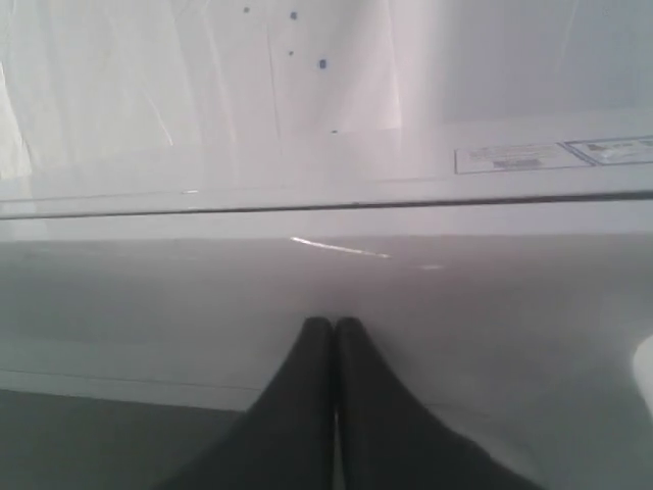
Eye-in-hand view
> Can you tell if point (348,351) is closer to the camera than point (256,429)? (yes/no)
No.
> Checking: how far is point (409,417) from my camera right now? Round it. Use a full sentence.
The depth of point (409,417) is 3 inches.
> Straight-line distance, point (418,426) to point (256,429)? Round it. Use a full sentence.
Measured point to point, point (418,426) and point (256,429) are 1 inch apart.
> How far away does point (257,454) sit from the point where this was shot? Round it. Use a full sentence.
Point (257,454) appears at a camera distance of 3 inches.
